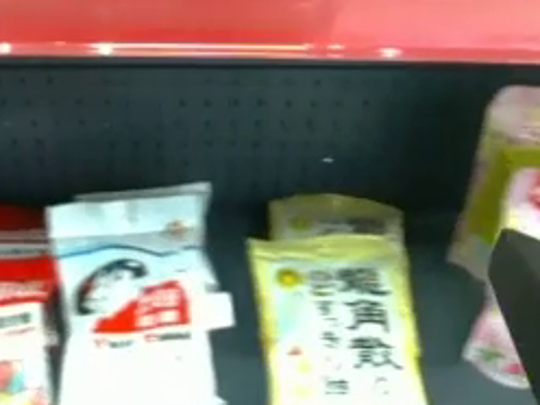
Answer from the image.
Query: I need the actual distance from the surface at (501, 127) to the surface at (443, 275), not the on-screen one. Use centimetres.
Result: It comes to 16.4 centimetres.
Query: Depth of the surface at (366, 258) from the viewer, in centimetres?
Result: Roughly 70.1 centimetres from the viewpoint.
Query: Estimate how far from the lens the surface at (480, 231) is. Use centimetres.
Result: Approximately 69.4 centimetres.
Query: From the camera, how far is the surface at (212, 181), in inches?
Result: About 29.6 inches.
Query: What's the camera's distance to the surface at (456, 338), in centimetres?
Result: The surface at (456, 338) sits about 67.4 centimetres away.
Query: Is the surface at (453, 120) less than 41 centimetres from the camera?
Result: nope
